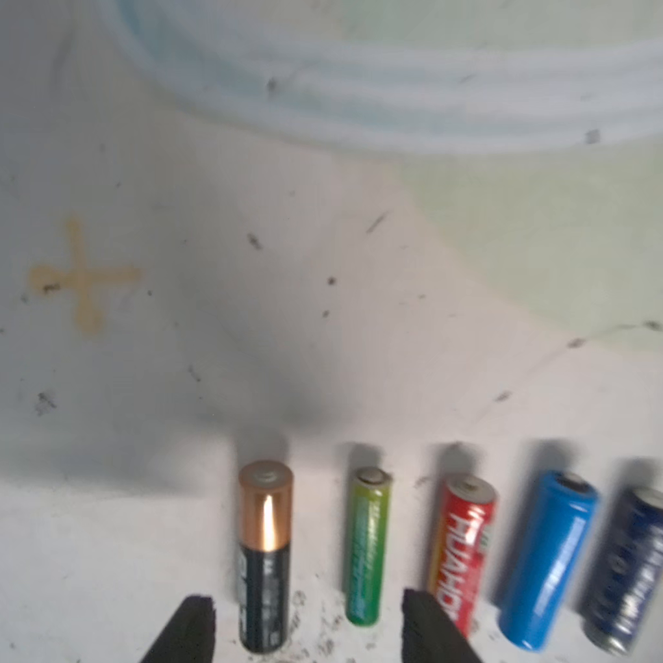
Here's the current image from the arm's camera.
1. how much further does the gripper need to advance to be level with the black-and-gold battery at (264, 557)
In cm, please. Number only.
1.2
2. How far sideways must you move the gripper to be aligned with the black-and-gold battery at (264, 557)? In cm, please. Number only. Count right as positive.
-1.1
